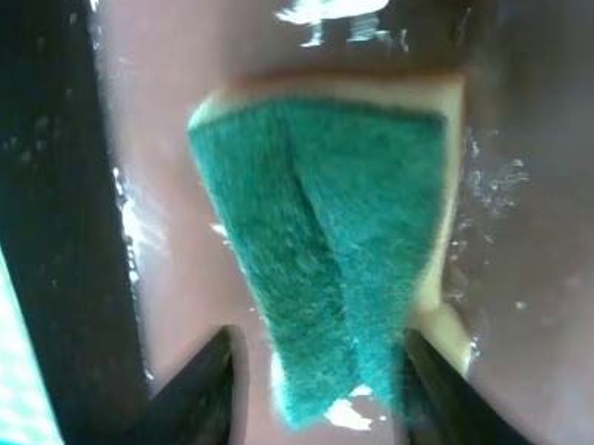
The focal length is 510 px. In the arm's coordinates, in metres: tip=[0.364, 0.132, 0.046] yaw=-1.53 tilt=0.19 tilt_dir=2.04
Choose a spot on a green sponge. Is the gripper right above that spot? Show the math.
Green sponge: at (323, 167)
Going straight down, the gripper lands at: (331, 286)
Error right in the picture ≈ -0.002 m
Error up in the picture ≈ 0.029 m
Picture right, in the arm's axes = (cos(yaw), sin(yaw)) = (cos(-1.53), sin(-1.53)) = (0.041, -0.999)
Picture up, in the arm's axes = (-sin(yaw), cos(yaw)) = (0.999, 0.041)
Move = error right × picture right + error up × picture up = -0.002 × (0.041, -0.999) + 0.029 × (0.999, 0.041) = (0.029, 0.003) m
Goal = tip + move = (0.364, 0.132) + (0.029, 0.003) = (0.393, 0.135) m
Length of the move = √(0.029² + 0.003²) = 0.029 m
Lined up (within 0.02 m)? 0.029 ≥ 0.02, so no
